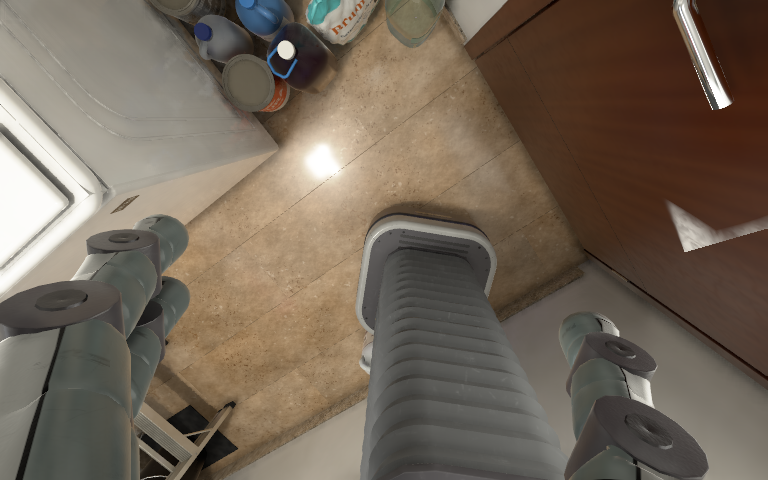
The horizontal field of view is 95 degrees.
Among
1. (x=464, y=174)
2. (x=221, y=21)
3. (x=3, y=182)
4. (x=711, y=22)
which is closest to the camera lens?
(x=711, y=22)

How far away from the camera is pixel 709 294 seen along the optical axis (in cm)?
75.5

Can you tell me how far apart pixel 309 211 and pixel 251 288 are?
0.458 meters

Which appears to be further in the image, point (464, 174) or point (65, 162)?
point (464, 174)

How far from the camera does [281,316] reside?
5.361 feet

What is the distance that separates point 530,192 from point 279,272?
3.616ft

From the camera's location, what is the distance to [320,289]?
158.2 cm

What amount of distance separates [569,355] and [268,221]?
1.480 metres

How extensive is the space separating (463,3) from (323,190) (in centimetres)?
79.0

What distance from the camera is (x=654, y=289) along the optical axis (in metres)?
1.030

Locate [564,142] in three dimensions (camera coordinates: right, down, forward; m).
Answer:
(0.489, -0.264, 0.964)

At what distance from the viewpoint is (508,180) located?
139.9cm

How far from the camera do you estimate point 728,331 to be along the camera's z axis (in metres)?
0.780

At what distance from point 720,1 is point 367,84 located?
1.073 metres

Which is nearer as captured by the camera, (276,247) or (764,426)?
(764,426)

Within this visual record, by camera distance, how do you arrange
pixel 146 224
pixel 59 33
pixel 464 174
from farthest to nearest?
pixel 464 174
pixel 59 33
pixel 146 224

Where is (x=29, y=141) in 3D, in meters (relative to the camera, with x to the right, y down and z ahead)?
(-0.498, -0.138, 0.499)

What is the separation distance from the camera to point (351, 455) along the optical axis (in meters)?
1.425

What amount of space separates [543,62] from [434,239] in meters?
0.610

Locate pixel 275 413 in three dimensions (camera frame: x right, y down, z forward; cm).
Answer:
(-55.6, 88.9, 182.3)

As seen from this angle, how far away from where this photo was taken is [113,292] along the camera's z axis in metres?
0.071

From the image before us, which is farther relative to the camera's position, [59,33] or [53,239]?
[59,33]

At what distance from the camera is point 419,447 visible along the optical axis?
0.490 m
